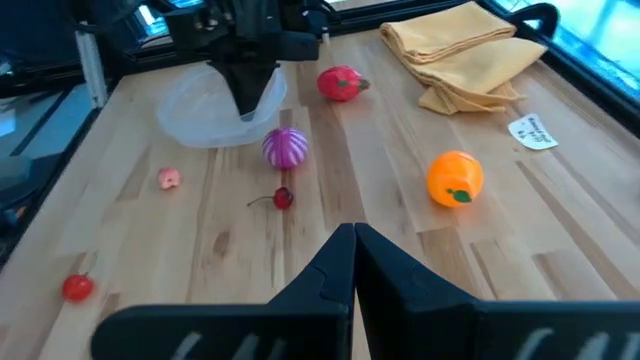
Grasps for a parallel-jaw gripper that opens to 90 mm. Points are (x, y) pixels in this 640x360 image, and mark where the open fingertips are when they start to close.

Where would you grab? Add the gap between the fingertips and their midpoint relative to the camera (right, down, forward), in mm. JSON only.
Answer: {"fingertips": [[421, 185], [484, 184]], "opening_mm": 62, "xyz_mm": [130, 4, 334]}

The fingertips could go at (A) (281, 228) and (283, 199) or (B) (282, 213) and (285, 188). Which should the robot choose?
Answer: B

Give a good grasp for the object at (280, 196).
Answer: [[267, 195], [302, 205]]

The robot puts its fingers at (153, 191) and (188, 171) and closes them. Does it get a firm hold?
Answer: Yes

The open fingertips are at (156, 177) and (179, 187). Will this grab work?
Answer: Yes

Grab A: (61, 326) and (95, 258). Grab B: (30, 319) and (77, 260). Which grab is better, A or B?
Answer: A

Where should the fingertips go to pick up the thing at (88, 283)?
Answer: [[58, 311], [99, 270]]

